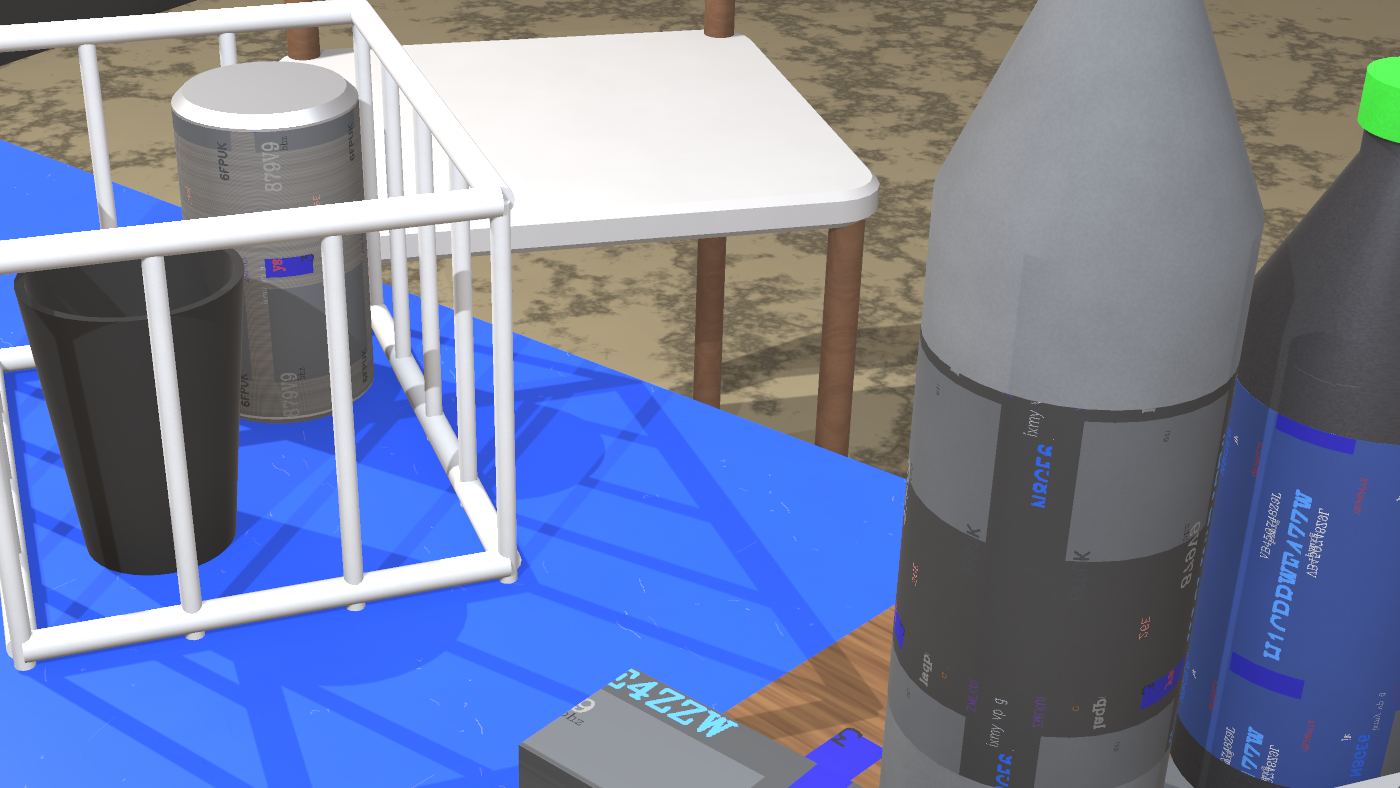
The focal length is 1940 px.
Input: Can you tell how far the can located at 272,164 is from the camera in centimetres?
Output: ~67.5 cm.
Input: Give an estimate of the distance between the surface at 552,727 and the can located at 272,164. (in centimetres)
Output: ~26.1 cm.
Input: How far is the cup located at 122,403 away from the surface at 108,222 in centimetres?
Output: ~16.6 cm.
